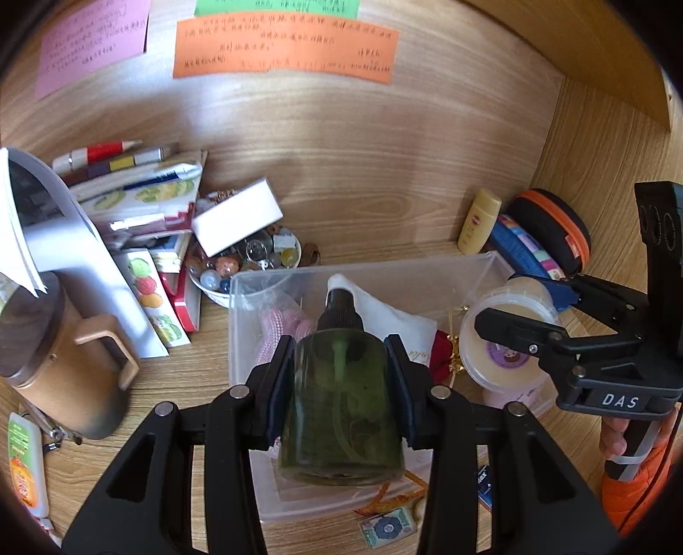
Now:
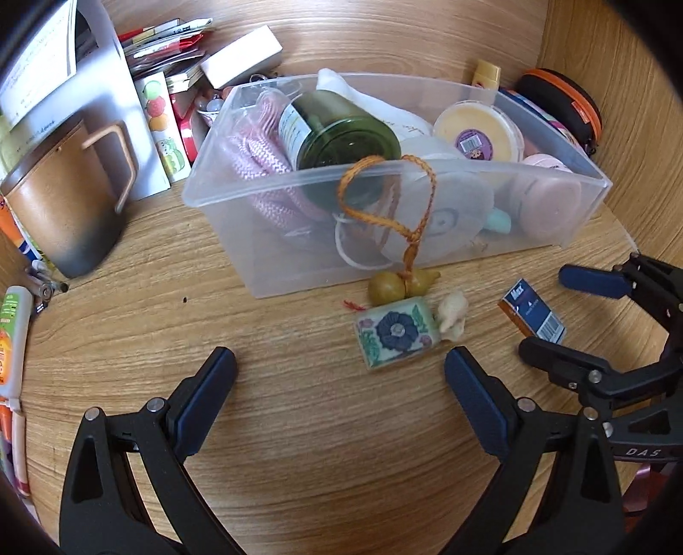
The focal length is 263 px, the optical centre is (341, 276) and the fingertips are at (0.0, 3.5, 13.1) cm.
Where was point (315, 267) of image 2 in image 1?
[334, 500]
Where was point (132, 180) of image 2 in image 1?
[134, 369]
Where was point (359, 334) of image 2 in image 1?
[362, 530]
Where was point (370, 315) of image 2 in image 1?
[370, 519]
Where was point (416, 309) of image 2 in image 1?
[402, 512]
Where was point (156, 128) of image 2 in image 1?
[148, 304]
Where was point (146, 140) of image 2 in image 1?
[139, 317]
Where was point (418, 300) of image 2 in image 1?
[404, 508]
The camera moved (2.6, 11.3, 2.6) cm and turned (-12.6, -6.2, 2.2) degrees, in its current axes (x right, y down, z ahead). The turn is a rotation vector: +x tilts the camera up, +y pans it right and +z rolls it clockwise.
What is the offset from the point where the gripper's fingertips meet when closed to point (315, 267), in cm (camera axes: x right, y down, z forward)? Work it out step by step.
In image 1: (334, 500)
Lens distortion: too large to triangulate
Estimated depth ≈ 12.3 cm
Right of the camera = (x − centre x) × depth ÷ focal length = (315 − 341) × 12.3 ÷ 263 = -1.2 cm
Down from the camera = (y − centre y) × depth ÷ focal length = (267 − 276) × 12.3 ÷ 263 = -0.4 cm
Offset = (right, down, depth) − fingertips = (-1.2, -0.4, 12.3) − (0.0, 3.5, 13.1) = (-1.2, -3.9, -0.8) cm
Would the fingertips close on that exact spot? no
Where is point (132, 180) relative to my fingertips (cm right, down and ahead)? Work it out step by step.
In image 1: (134, 369)
Lens distortion: too large to triangulate
Estimated depth ≈ 14.1 cm
Right of the camera ≈ -15.8 cm
Down from the camera ≈ -7.2 cm
Offset = (right, down, depth) − fingertips = (-15.8, -7.2, 14.1) − (0.0, 3.5, 13.1) = (-15.8, -10.7, 1.0) cm
Would the fingertips close on that exact spot? no
